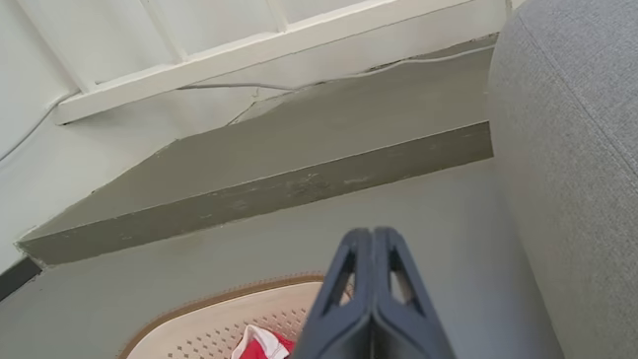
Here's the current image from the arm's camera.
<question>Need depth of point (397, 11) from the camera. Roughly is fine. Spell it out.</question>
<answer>Eighty-one centimetres.</answer>
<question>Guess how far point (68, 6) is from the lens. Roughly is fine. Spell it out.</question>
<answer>Ninety-two centimetres.</answer>
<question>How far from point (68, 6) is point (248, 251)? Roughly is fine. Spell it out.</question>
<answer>Fifty-six centimetres.</answer>
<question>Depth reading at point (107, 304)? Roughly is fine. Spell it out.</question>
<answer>Eighty-six centimetres.</answer>
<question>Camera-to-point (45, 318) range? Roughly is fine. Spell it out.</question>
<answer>Eighty-nine centimetres.</answer>
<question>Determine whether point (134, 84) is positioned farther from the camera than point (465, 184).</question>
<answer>Yes.</answer>
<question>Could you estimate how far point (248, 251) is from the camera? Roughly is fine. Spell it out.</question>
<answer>Eighty-three centimetres.</answer>
